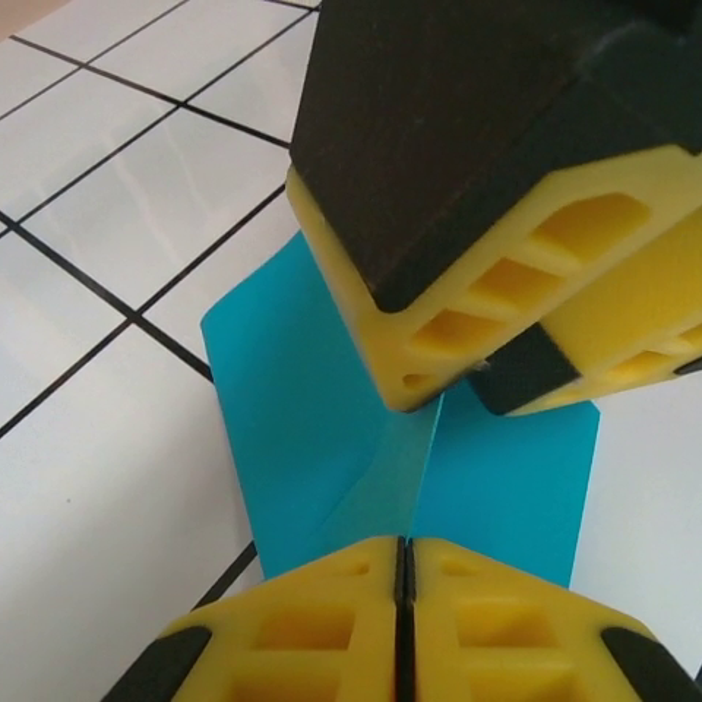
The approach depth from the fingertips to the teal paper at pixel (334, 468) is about 6 centimeters.
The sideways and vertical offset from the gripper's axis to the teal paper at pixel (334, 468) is 2 centimeters to the left and 3 centimeters down.
